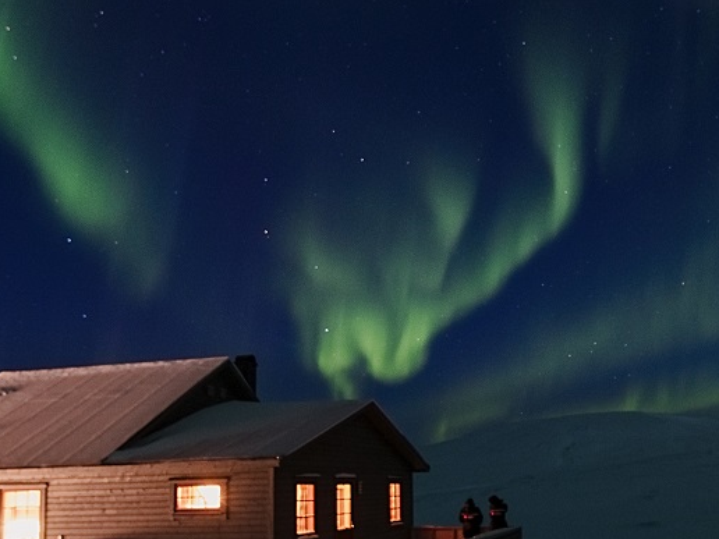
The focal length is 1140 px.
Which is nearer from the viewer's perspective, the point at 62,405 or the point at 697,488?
the point at 62,405

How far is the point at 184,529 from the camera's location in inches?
949

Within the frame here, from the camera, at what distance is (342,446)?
88.3 feet

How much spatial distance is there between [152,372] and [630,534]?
3880cm

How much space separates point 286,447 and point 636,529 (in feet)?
147

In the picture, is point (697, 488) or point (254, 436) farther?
point (697, 488)

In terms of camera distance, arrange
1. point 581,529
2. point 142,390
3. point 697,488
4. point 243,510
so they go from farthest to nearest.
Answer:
point 697,488, point 581,529, point 142,390, point 243,510

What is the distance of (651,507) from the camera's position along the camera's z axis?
7334cm

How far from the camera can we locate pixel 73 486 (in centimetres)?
2521

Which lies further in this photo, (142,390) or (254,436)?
(142,390)

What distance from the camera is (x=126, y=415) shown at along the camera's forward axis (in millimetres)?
27114

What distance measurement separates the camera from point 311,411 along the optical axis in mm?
26674

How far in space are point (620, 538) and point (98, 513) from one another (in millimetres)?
41320

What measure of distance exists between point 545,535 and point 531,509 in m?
14.8

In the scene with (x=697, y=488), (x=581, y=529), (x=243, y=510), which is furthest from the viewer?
(x=697, y=488)

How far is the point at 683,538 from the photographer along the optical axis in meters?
58.5

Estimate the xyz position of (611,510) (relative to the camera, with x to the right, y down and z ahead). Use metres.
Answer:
(15.96, 15.26, 73.64)

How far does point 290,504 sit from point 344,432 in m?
3.42

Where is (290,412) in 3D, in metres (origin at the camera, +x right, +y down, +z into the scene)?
(-1.60, 3.33, 26.90)

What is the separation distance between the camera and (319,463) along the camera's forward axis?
25.7m

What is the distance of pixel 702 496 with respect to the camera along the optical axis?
76356 millimetres

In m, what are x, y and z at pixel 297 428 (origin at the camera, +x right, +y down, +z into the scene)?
(-1.33, 3.42, 25.01)

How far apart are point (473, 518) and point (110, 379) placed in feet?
34.0
